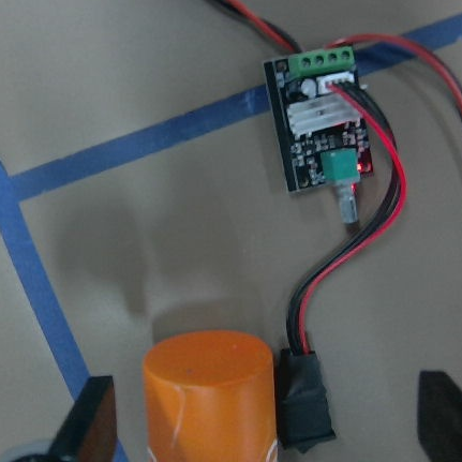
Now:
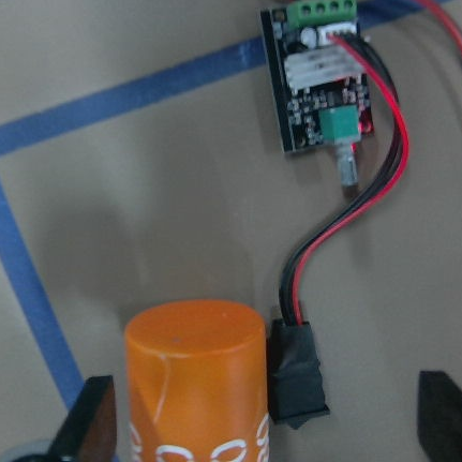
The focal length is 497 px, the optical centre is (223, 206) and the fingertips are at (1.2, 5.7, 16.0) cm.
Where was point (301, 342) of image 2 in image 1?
[308, 370]
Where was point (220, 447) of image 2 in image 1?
out of view
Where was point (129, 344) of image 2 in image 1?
[146, 375]
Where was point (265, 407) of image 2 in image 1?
[274, 434]
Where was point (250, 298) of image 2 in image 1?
[259, 329]
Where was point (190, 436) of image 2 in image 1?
out of view
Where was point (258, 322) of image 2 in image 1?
[267, 353]
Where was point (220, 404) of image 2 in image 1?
[231, 432]
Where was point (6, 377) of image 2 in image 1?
[33, 404]
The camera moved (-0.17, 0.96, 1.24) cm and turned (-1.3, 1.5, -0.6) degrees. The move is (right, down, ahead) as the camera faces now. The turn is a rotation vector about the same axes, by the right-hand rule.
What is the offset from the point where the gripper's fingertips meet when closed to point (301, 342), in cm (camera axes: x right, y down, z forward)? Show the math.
Match in image 1: (308, 370)
Lens distortion: small
Corrected for the turn = (308, 370) rotated by (1.3, -1.5, 0.6) degrees = (292, 358)
Shift in y = 358 - 342 = 16 px
Pixels from centre = 358 - 206 = 152 px
Depth = (focal length × move down - pixels from centre × move ahead) / shift = (497 × 0.96 - 152 × 1.24) / 16 = (477.12 - 188.48) / 16 = 288.64 / 16 = 18.0 cm
Right of the camera = (x - centre x) × depth / focal length = (301 - 223) × 18.0 / 497 = 2.8 cm
Down from the camera = (y - centre y) × depth / focal length = (342 - 206) × 18.0 / 497 = 4.9 cm
From the fingertips = (right, down, depth) - fingertips = (2.8, 4.9, 18.0) - (1.2, 5.7, 16.0) = (1.6, -0.8, 2.0) cm
Between the fingers? no
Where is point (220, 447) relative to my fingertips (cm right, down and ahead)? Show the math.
Match in image 1: out of view, so can't triangulate
Depth ≈ 14.8 cm
Right of the camera = (x - centre x) × depth / focal length = (220 - 223) × 14.8 / 497 = -0.1 cm
Down from the camera = (y - centre y) × depth / focal length = (447 - 206) × 14.8 / 497 = 7.2 cm
From the fingertips = (right, down, depth) - fingertips = (-0.1, 7.2, 14.8) - (1.2, 5.7, 16.0) = (-1.3, 1.5, -1.2) cm
Between the fingers? maybe
